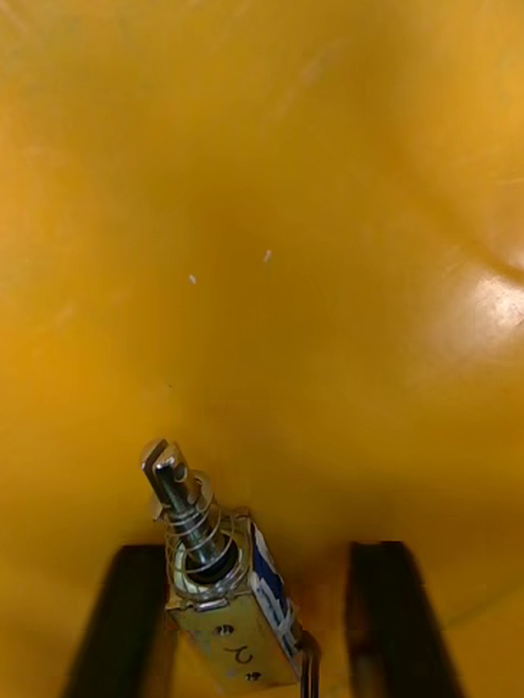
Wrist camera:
Need depth of pixel (x=350, y=140) from the camera.
Roughly 6.5 cm.

Between pixel (x=49, y=645) and pixel (x=41, y=468), which is further from where the shot was taken?
Pixel (x=49, y=645) is further.

how far away is pixel (x=148, y=0) from the camera in this shot
Looks like 5.5 cm.

Verify: pixel (x=148, y=536) has smaller depth from the camera than pixel (x=231, y=58).
No.

From the camera, how far is pixel (x=380, y=180)?
6.9 cm.

